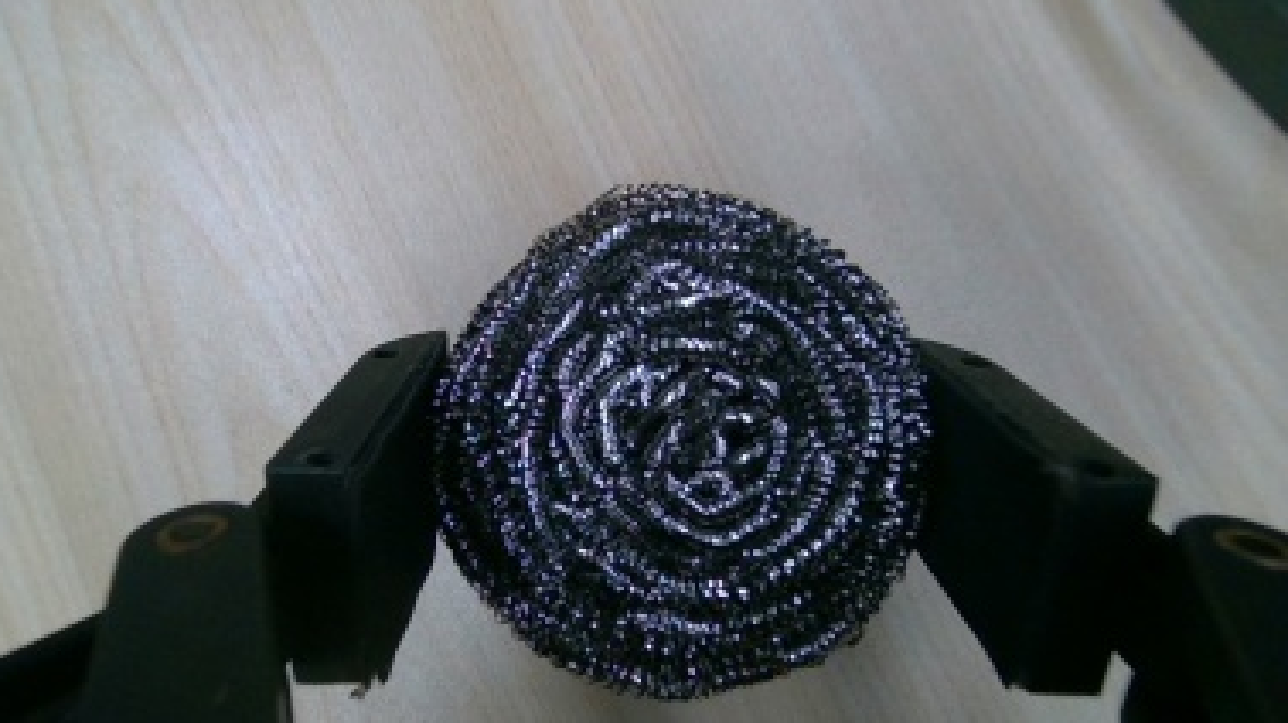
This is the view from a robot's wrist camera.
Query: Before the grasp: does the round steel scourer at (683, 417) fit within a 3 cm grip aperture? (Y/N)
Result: N.
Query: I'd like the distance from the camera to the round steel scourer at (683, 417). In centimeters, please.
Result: About 6.7 cm from the camera.
